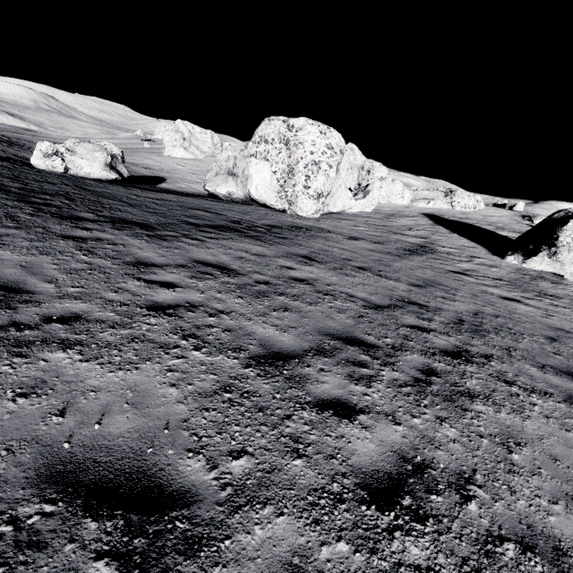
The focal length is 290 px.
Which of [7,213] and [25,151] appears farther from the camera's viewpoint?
[25,151]

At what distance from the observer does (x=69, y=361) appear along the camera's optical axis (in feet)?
10.8

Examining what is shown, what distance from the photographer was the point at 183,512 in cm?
218

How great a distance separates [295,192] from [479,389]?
20401mm

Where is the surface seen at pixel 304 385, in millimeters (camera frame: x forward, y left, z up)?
(3910, -250, -1350)

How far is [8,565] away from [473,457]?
4272 mm

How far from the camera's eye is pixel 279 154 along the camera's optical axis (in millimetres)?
22562

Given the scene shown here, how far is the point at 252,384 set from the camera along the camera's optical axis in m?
3.68

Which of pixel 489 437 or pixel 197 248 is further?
pixel 197 248

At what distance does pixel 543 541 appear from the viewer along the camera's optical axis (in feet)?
8.71

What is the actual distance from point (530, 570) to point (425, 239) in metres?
23.0

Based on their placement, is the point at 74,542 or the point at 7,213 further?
the point at 7,213

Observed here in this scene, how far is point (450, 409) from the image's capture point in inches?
165

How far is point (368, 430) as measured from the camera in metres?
3.42

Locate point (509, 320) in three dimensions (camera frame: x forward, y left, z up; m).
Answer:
(9.43, -7.35, -1.11)

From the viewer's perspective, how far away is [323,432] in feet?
10.6

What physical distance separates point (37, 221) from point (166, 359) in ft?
22.8

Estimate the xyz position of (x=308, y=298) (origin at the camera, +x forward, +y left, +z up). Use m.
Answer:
(6.96, -0.53, -0.29)

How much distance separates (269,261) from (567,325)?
36.4 feet

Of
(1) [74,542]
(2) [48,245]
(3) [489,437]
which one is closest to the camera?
(1) [74,542]

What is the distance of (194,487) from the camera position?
93.1 inches

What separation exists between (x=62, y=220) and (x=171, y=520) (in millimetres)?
9010

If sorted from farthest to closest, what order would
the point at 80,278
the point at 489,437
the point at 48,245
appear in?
1. the point at 48,245
2. the point at 80,278
3. the point at 489,437
